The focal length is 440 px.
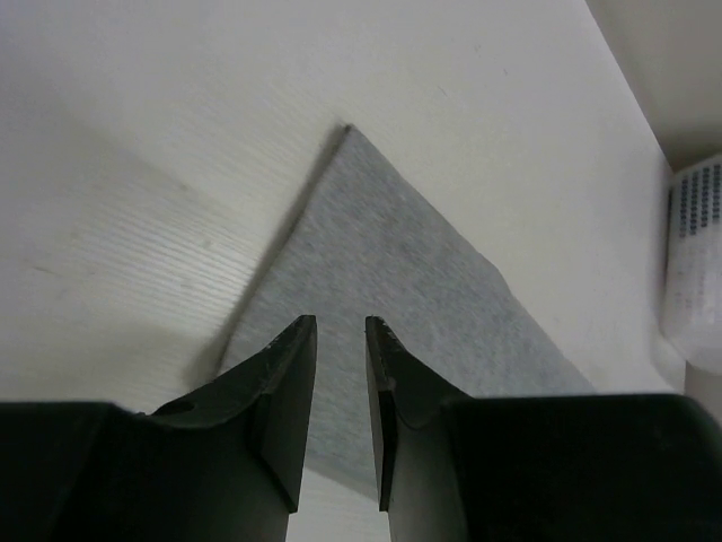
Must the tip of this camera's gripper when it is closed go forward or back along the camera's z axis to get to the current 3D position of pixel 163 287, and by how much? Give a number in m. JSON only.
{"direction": "forward", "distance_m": 0.033}

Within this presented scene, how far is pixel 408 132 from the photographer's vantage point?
28.7 cm

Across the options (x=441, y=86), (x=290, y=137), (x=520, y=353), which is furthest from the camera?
(x=520, y=353)

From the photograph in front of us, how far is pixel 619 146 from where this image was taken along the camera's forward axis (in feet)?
1.803

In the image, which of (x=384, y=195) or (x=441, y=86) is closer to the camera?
(x=384, y=195)

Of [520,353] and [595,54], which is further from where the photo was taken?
[595,54]

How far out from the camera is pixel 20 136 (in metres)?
0.153

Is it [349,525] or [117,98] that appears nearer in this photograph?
[117,98]

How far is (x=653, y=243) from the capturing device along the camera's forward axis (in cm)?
63.0

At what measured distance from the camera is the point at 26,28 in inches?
6.11

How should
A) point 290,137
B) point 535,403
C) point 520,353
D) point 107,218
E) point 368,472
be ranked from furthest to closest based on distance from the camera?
point 520,353, point 368,472, point 290,137, point 107,218, point 535,403

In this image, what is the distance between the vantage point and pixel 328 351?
238 millimetres

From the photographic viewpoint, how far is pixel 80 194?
16.4 centimetres

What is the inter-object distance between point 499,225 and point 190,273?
0.833 ft

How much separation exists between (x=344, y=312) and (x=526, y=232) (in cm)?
21.6

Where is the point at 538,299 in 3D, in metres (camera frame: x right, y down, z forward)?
(0.167, 0.020, 0.394)

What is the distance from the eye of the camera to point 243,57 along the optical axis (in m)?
0.210

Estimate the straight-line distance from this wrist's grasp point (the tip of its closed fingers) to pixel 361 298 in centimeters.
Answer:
10.5

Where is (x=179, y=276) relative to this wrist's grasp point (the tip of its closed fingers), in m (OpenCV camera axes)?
(-0.069, -0.017, 0.038)

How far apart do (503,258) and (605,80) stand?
33.1 cm

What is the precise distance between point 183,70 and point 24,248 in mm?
98

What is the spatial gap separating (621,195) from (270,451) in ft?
1.965

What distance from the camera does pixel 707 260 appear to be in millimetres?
612

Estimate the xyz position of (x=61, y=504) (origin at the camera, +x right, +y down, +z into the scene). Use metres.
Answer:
(-0.020, 0.016, 0.031)

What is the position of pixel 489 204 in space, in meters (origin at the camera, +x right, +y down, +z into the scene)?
(0.107, -0.057, 0.346)

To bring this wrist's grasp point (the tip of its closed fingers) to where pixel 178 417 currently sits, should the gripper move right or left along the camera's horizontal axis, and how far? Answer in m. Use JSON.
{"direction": "left", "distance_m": 0.022}

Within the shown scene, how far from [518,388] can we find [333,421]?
0.647 feet
